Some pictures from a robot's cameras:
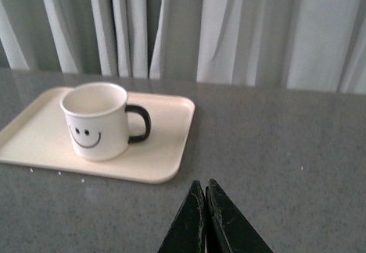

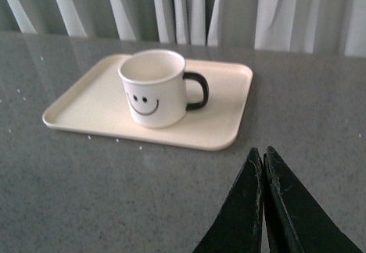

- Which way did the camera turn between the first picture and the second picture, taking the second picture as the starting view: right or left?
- right
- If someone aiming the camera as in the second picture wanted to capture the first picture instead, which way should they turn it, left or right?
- right
